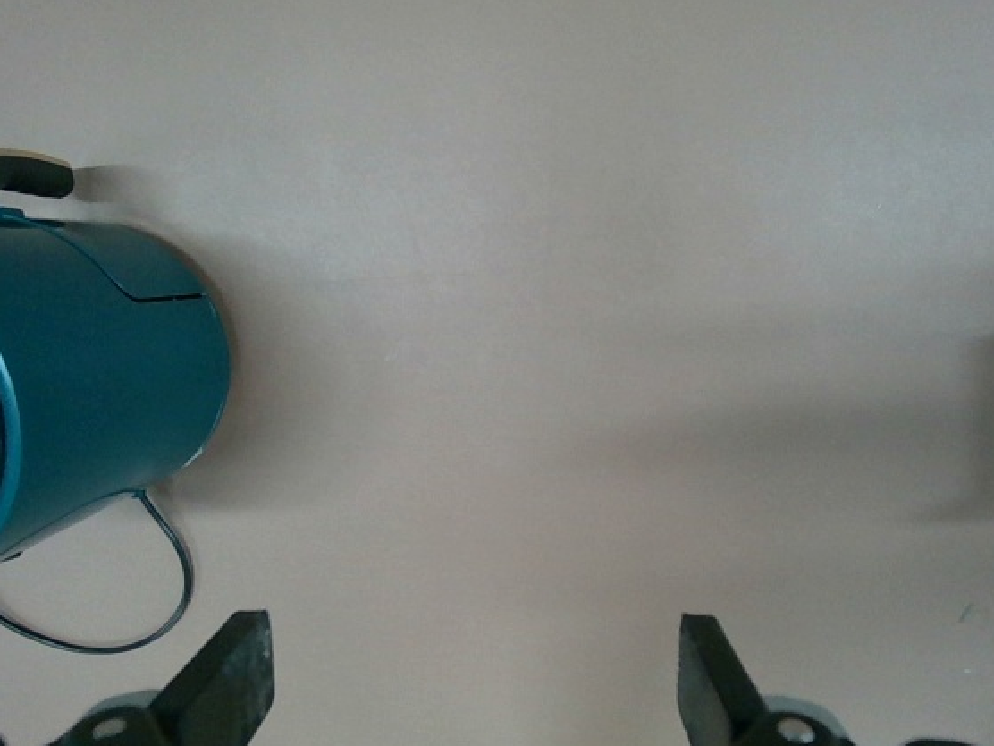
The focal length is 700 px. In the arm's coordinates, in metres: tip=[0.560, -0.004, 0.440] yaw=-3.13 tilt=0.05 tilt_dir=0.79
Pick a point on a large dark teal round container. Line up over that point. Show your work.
Large dark teal round container: at (86, 367)
Where the gripper would land: (524, 407)
Gap right in the image ≈ -0.256 m
Gap up in the image ≈ 0.055 m
Image right, in the arm's axes = (cos(yaw), sin(yaw)) = (cos(-3.13), sin(-3.13)) = (-1.000, -0.012)
Image up, in the arm's axes = (-sin(yaw), cos(yaw)) = (0.012, -1.000)
Move = gap right × image right + gap up × image up = -0.256 × (-1.000, -0.012) + 0.055 × (0.012, -1.000) = (0.257, -0.052) m
Goal = tip + move = (0.560, -0.004) + (0.257, -0.052) = (0.817, -0.056) m
Length of the move = √(0.257² + (-0.052)²) = 0.262 m
Lined up before moving (within 0.02 m)? 0.262 ≥ 0.02, so no
